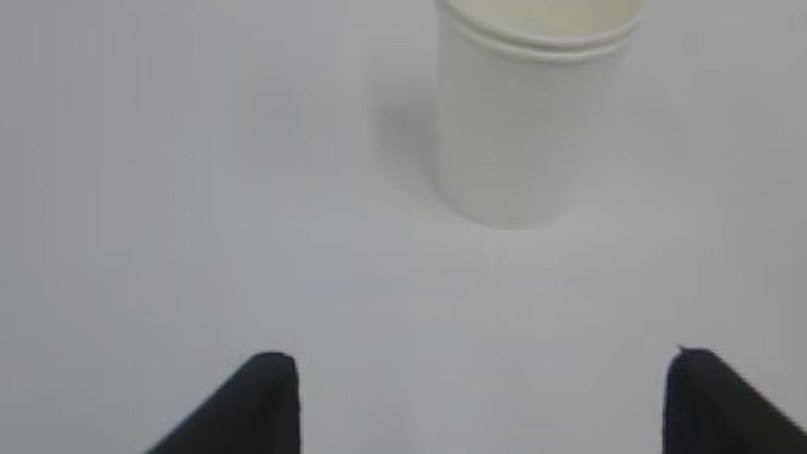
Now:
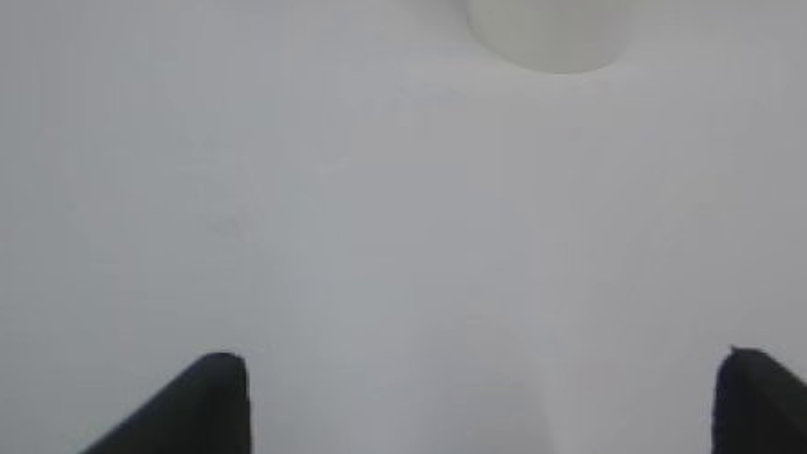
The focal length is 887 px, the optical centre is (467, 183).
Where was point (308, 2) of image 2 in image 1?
[302, 170]
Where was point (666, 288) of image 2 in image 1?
[598, 413]
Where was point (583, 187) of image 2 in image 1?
[531, 327]
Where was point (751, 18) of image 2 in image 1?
[671, 181]
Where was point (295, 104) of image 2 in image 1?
[293, 259]
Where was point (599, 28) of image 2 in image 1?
[543, 194]
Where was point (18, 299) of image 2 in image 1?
[68, 429]
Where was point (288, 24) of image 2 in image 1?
[286, 190]
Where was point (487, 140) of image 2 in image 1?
[452, 288]
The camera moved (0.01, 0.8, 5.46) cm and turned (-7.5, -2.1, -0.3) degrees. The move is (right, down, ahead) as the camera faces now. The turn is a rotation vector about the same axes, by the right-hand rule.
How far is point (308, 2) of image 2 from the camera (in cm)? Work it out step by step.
In image 1: (302, 170)
Lens distortion: small
Corrected for the turn = (302, 170) rotated by (7.5, 2.1, 0.3) degrees = (334, 53)
Shift in y = 53 - 2 = 51 px
Pixels from centre = 53 - 183 = -130 px
Depth = (focal length * move down - pixels from centre * move ahead) / shift = (887 * 0.8 - (-130) * 5.46) / 51 = (709.6 - (-709.8)) / 51 = 1419.4 / 51 = 27.8 cm
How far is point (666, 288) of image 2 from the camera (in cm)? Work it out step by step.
In image 1: (598, 413)
Lens distortion: small
Corrected for the turn = (598, 413) rotated by (7.5, 2.1, 0.3) degrees = (627, 294)
Shift in x = 627 - 666 = -39 px
Pixels from centre = 627 - 467 = 160 px
Depth = (focal length * move right - pixels from centre * move ahead) / shift = (887 * 0.01 - 160 * 5.46) / (-39) = (8.87 - 873.6) / (-39) = -864.73 / (-39) = 22.2 cm
